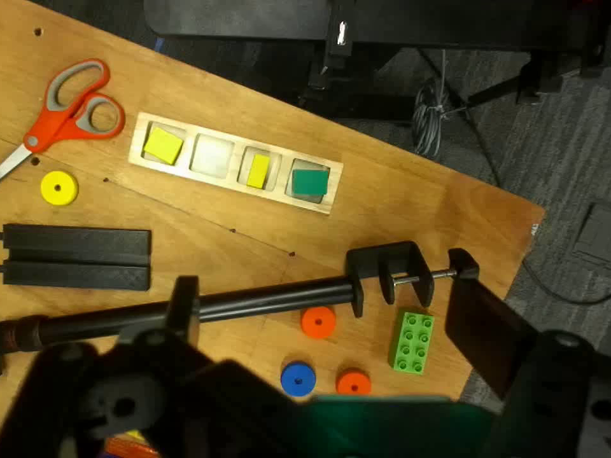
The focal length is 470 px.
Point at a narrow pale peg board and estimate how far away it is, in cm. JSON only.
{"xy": [226, 180], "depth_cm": 48.4}
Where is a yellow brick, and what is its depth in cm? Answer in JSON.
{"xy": [163, 144], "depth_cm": 47.6}
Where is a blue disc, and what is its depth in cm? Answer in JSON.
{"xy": [296, 374], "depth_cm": 50.0}
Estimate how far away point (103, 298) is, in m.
0.51
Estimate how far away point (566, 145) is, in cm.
134.2
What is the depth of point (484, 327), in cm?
13.8
